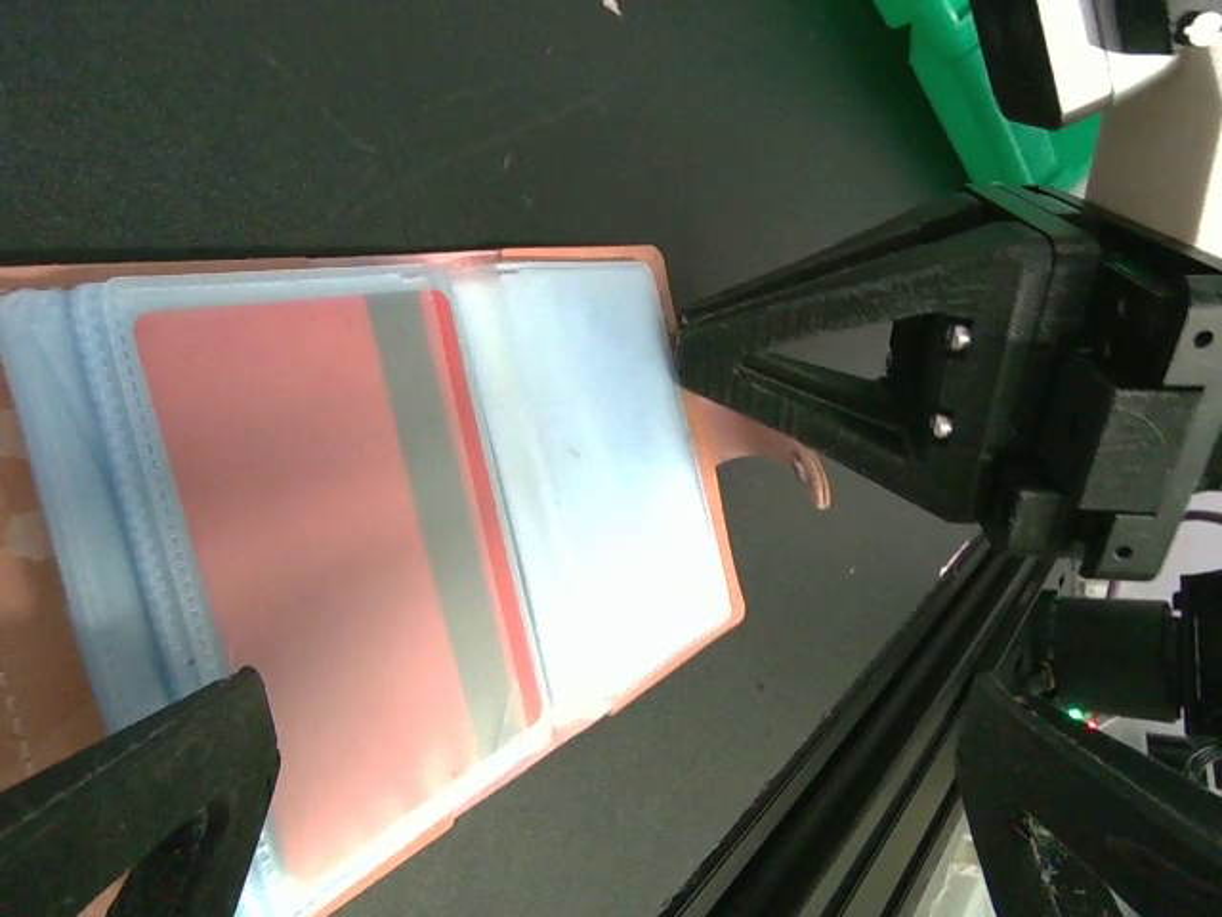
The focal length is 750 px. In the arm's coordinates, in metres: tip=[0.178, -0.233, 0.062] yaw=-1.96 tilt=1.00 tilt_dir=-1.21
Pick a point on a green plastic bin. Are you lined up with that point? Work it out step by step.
Green plastic bin: at (999, 151)
Spot straight below the gripper: (412, 689)
Offset right in the picture ≈ 0.301 m
Offset up in the picture ≈ 0.230 m
Picture right, in the arm's axes = (cos(yaw), sin(yaw)) = (cos(-1.96), sin(-1.96)) = (-0.379, -0.925)
Picture up, in the arm's axes = (-sin(yaw), cos(yaw)) = (0.925, -0.379)
Move = offset right × picture right + offset up × picture up = 0.301 × (-0.379, -0.925) + 0.230 × (0.925, -0.379) = (0.099, -0.366) m
Goal = tip + move = (0.178, -0.233) + (0.099, -0.366) = (0.277, -0.599) m
Distance to move = √(0.099² + (-0.366)²) = 0.379 m
Lined up (within 0.02 m)? 0.379 ≥ 0.02, so no
